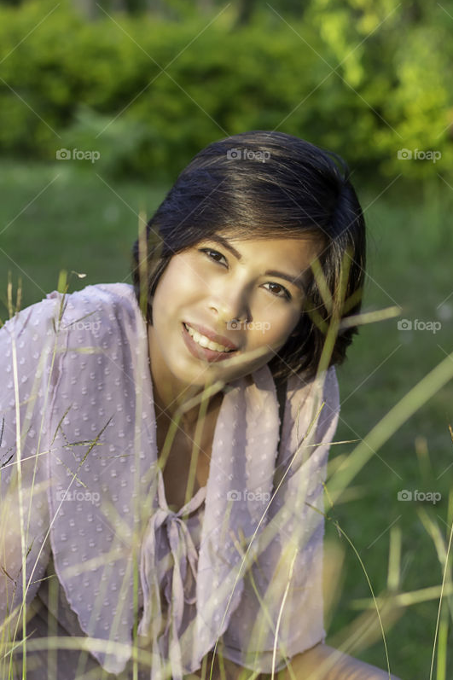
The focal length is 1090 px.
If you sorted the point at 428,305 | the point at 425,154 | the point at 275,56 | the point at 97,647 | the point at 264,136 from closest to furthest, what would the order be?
the point at 97,647
the point at 264,136
the point at 428,305
the point at 425,154
the point at 275,56

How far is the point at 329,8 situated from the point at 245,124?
143 centimetres

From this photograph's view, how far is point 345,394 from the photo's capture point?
446 cm

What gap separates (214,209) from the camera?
163cm

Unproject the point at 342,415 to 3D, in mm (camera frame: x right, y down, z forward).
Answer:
(446, 287, 4247)

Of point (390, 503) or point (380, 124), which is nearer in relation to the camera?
point (390, 503)

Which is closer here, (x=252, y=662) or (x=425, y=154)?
(x=252, y=662)

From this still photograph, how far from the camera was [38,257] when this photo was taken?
556 cm

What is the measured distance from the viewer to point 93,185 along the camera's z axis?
7.43 meters

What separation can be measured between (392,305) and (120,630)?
3.81m

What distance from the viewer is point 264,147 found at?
162 cm

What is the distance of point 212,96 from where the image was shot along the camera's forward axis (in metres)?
8.81

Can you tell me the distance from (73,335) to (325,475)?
1.46 feet

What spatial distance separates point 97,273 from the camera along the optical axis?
5.19 m

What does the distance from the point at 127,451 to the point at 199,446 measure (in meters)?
0.11

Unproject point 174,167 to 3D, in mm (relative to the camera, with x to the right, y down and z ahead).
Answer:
(-406, -1346, 8457)

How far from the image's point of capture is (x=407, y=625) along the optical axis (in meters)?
3.17

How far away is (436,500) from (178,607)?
2.12 metres

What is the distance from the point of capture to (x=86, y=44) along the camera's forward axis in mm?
8882

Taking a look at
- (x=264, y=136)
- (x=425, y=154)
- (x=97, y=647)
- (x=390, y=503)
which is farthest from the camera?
(x=425, y=154)

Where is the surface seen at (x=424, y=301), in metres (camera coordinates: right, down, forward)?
(1.01, -0.20, 5.63)

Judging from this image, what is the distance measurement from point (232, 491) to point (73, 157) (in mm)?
6305

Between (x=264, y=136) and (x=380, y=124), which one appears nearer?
(x=264, y=136)
